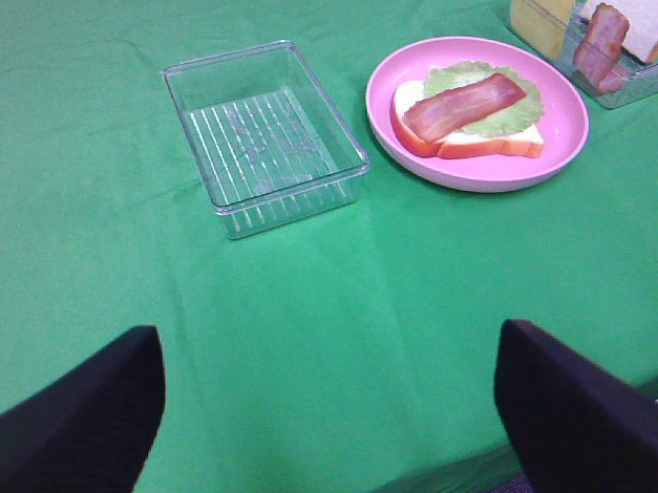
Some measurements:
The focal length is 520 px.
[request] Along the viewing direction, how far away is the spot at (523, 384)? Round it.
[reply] About 11 centimetres
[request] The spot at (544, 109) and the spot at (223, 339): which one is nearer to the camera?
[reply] The spot at (223, 339)
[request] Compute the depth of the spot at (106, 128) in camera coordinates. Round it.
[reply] About 51 centimetres
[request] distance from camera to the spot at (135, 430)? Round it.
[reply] About 11 centimetres
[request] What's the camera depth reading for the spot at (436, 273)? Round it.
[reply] About 42 centimetres
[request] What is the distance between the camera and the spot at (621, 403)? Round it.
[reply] About 8 centimetres
